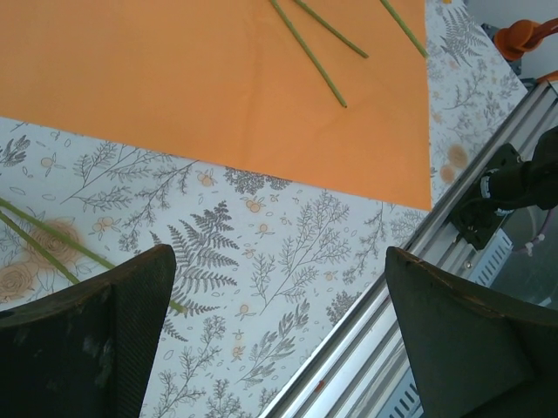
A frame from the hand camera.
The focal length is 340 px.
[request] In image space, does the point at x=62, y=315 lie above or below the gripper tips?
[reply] below
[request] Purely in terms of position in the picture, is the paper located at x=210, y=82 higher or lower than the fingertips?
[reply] higher
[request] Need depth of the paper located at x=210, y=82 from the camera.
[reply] 393 mm
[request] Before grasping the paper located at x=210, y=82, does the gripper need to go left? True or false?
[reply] true
